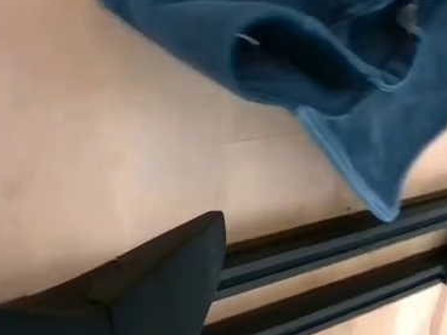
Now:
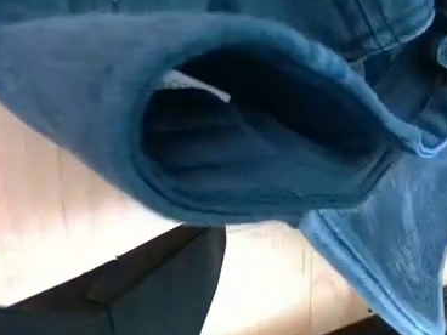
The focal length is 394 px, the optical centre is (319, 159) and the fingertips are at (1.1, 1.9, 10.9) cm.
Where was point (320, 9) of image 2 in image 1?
out of view
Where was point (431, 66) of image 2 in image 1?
[397, 26]
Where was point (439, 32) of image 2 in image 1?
[402, 2]
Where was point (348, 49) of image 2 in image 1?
[336, 12]
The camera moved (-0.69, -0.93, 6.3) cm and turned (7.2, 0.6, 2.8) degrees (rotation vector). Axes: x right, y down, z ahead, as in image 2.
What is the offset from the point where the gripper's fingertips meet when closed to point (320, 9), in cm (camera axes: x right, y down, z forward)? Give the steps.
In image 1: out of view, so can't triangulate
Depth by eye ≈ 11.5 cm
Right of the camera = (x - centre x) × depth / focal length = (320 - 319) × 11.5 / 394 = 0.0 cm
Down from the camera = (y - centre y) × depth / focal length = (9 - 159) × 11.5 / 394 = -4.4 cm
From the fingertips = (right, down, depth) - fingertips = (0.0, -4.4, 11.5) - (1.1, 1.9, 10.9) = (-1.1, -6.3, 0.6) cm
Between the fingers? no
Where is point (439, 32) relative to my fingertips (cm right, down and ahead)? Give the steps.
In image 1: (402, 2)
Lens distortion: small
Corrected for the turn = (402, 2) rotated by (-7.2, -0.6, -2.8) degrees = (388, 54)
Parallax in x = 388 - 439 = -51 px
Pixels from centre = 388 - 319 = 69 px
Depth = (focal length × move right - pixels from centre × move ahead) / parallax = (394 × (-0.69) - 69 × 6.3) / (-51) = (-271.86 - 434.7) / (-51) = -706.56 / (-51) = 13.9 cm
Right of the camera = (x - centre x) × depth / focal length = (439 - 319) × 13.9 / 394 = 4.2 cm
Down from the camera = (y - centre y) × depth / focal length = (32 - 159) × 13.9 / 394 = -4.5 cm
From the fingertips = (right, down, depth) - fingertips = (4.2, -4.5, 13.9) - (1.1, 1.9, 10.9) = (3.1, -6.4, 3.0) cm
Between the fingers? no
